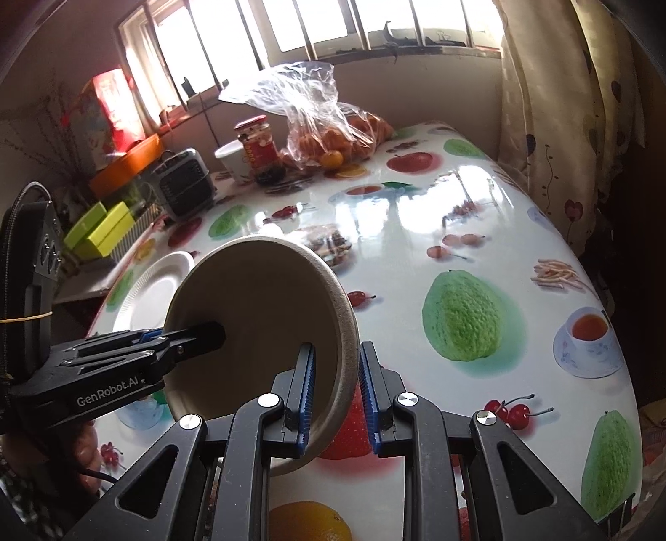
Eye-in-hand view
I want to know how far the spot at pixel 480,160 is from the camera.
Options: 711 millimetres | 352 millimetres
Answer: 352 millimetres
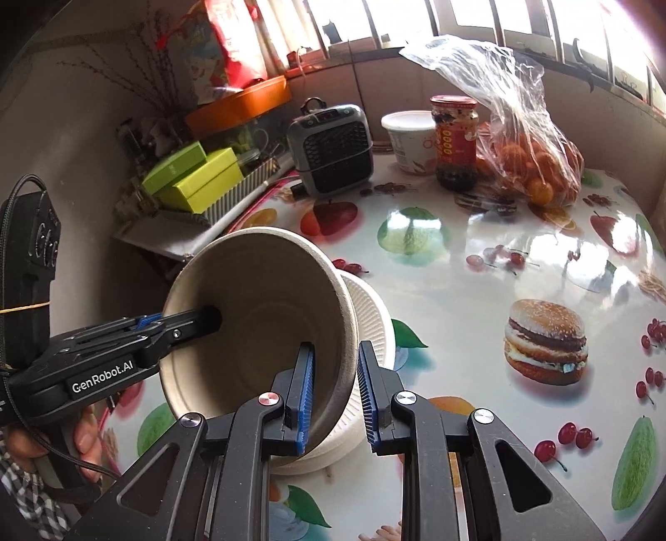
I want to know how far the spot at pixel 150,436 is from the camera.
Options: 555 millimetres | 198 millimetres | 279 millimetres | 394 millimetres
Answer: 198 millimetres
